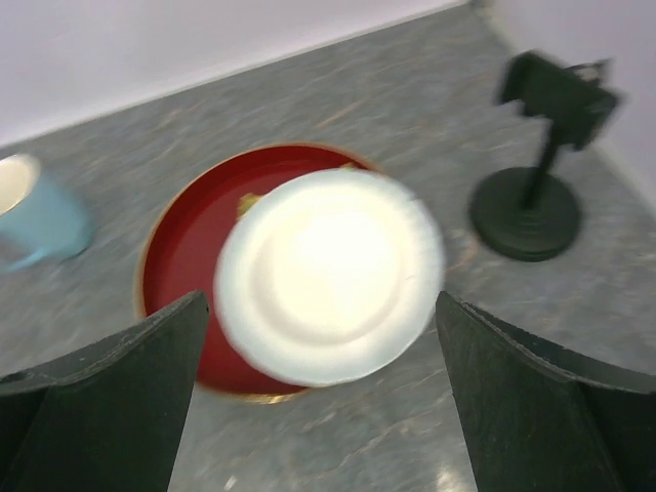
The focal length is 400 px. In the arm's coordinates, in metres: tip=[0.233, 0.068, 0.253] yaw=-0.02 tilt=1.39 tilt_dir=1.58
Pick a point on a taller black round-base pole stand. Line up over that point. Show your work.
Taller black round-base pole stand: pixel (525, 212)
Where the gripper would land: (369, 405)
Gap right in the picture ≈ 0.172 m
Gap up in the picture ≈ 0.175 m
Picture right, in the arm's axes = (cos(yaw), sin(yaw)) = (cos(-0.02), sin(-0.02)) = (1.000, -0.020)
Picture up, in the arm's axes = (-sin(yaw), cos(yaw)) = (0.020, 1.000)
Move = gap right * picture right + gap up * picture up = 0.172 * (1.000, -0.020) + 0.175 * (0.020, 1.000) = (0.175, 0.172) m
Goal = tip + move = (0.233, 0.068) + (0.175, 0.172) = (0.408, 0.240) m
Distance to move = sqrt(0.175^2 + 0.172^2) = 0.245 m
Lined up already (within 0.02 m)? 0.245 >= 0.02, so no
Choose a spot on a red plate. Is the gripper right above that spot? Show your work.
Red plate: pixel (192, 230)
Where the gripper would land: (369, 405)
Gap right in the picture ≈ -0.199 m
Gap up in the picture ≈ 0.204 m
Picture right, in the arm's axes = (cos(yaw), sin(yaw)) = (cos(-0.02), sin(-0.02)) = (1.000, -0.020)
Picture up, in the arm's axes = (-sin(yaw), cos(yaw)) = (0.020, 1.000)
Move = gap right * picture right + gap up * picture up = -0.199 * (1.000, -0.020) + 0.204 * (0.020, 1.000) = (-0.195, 0.208) m
Goal = tip + move = (0.233, 0.068) + (-0.195, 0.208) = (0.038, 0.276) m
Distance to move = sqrt((-0.195)^2 + 0.208^2) = 0.285 m
Lined up (within 0.02 m)? 0.285 >= 0.02, so no
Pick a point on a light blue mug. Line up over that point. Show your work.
Light blue mug: pixel (44, 219)
Where the gripper would land: (369, 405)
Gap right in the picture ≈ -0.333 m
Gap up in the picture ≈ 0.186 m
Picture right, in the arm's axes = (cos(yaw), sin(yaw)) = (cos(-0.02), sin(-0.02)) = (1.000, -0.020)
Picture up, in the arm's axes = (-sin(yaw), cos(yaw)) = (0.020, 1.000)
Move = gap right * picture right + gap up * picture up = -0.333 * (1.000, -0.020) + 0.186 * (0.020, 1.000) = (-0.329, 0.193) m
Goal = tip + move = (0.233, 0.068) + (-0.329, 0.193) = (-0.096, 0.261) m
Distance to move = sqrt((-0.329)^2 + 0.193^2) = 0.381 m
Lined up already (within 0.02 m)? 0.381 >= 0.02, so no
